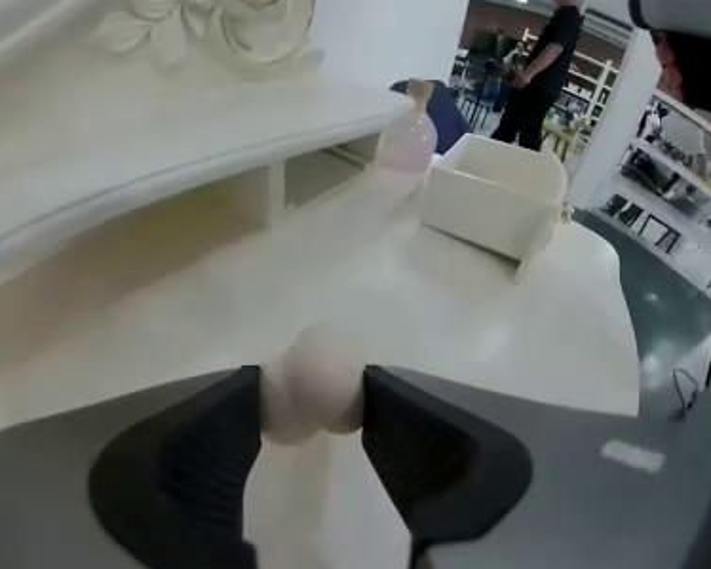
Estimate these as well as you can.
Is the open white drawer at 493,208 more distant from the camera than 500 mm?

Nope.

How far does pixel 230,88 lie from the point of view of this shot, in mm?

204 mm.

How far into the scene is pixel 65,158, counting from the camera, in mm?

101 mm.

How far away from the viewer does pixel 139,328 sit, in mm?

143 mm.

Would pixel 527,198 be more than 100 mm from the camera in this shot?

Yep.

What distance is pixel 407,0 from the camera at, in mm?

373 mm.

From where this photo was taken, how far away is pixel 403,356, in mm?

172 mm.

